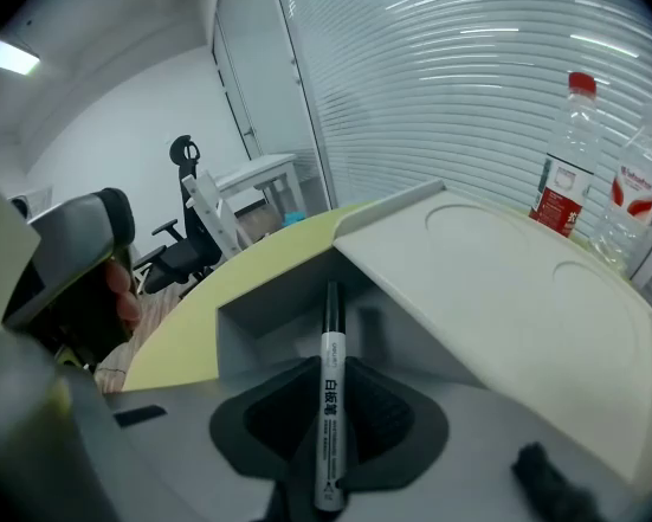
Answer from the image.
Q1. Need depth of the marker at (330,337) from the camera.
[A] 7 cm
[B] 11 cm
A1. [B] 11 cm

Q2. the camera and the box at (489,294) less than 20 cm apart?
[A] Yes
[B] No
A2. [A] Yes

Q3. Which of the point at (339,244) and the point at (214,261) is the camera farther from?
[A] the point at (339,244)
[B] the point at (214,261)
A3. [B] the point at (214,261)

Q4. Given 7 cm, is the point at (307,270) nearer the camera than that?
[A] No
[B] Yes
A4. [A] No

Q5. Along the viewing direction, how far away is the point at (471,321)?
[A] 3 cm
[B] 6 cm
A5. [B] 6 cm

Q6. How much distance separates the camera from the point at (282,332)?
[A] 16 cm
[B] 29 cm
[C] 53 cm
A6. [A] 16 cm

